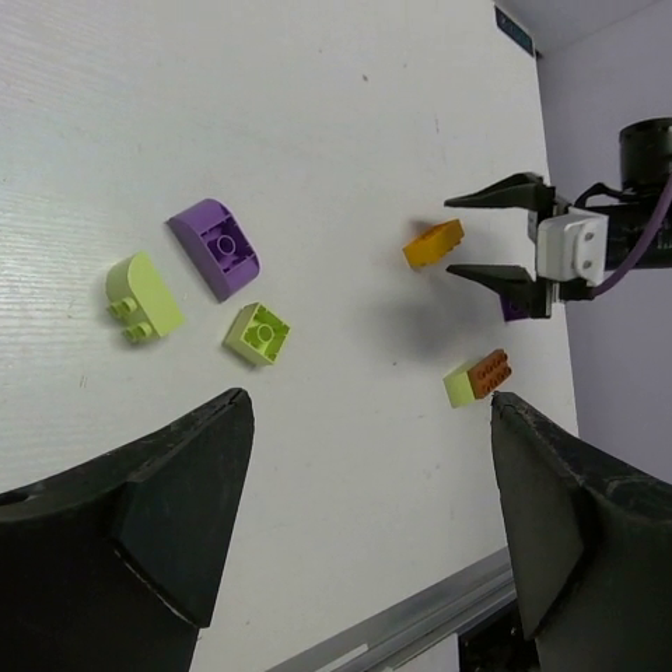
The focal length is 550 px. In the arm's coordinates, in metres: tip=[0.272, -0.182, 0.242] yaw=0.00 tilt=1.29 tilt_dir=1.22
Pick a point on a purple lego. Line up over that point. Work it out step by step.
Purple lego: at (212, 238)
Going straight down, the gripper lands at: (57, 436)
Error right in the image ≈ 0.069 m
Error up in the image ≈ 0.134 m
Image right, in the arm's axes = (cos(yaw), sin(yaw)) = (cos(0.00), sin(0.00)) = (1.000, 0.000)
Image up, in the arm's axes = (-sin(yaw), cos(yaw)) = (0.000, 1.000)
Move = error right · image right + error up · image up = 0.069 · (1.000, 0.000) + 0.134 · (0.000, 1.000) = (0.069, 0.134) m
Target = tip + move = (0.272, -0.182) + (0.069, 0.134) = (0.341, -0.048) m
Length of the move = √(0.069² + 0.134²) = 0.151 m
Lined up before moving (within 0.02 m)? 0.151 ≥ 0.02, so no
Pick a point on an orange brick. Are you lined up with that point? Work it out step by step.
Orange brick: at (489, 374)
Going straight down, the gripper lands at: (57, 436)
Error right in the image ≈ 0.382 m
Error up in the image ≈ 0.084 m
Image right, in the arm's axes = (cos(yaw), sin(yaw)) = (cos(0.00), sin(0.00)) = (1.000, 0.000)
Image up, in the arm's axes = (-sin(yaw), cos(yaw)) = (0.000, 1.000)
Move = error right · image right + error up · image up = 0.382 · (1.000, 0.000) + 0.084 · (0.000, 1.000) = (0.382, 0.084) m
Target = tip + move = (0.272, -0.182) + (0.382, 0.084) = (0.654, -0.098) m
Length of the move = √(0.382² + 0.084²) = 0.391 m
Lined up (within 0.02 m)? 0.391 ≥ 0.02, so no
